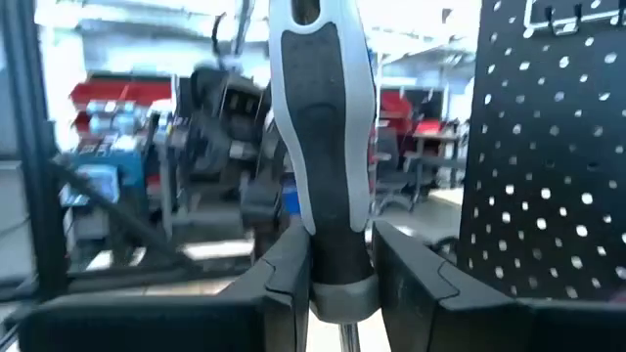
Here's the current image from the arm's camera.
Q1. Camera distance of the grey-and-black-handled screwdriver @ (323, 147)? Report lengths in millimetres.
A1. Approx. 84 millimetres.

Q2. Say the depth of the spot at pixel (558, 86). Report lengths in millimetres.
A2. Approx. 241 millimetres.

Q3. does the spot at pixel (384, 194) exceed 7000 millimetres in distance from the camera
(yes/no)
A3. No.

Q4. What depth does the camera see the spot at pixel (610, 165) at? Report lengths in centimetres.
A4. Approx. 22.6 centimetres.

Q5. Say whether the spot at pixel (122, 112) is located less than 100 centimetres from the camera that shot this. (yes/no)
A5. No.

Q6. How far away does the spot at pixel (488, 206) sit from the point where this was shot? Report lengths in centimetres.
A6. Approx. 28.2 centimetres.

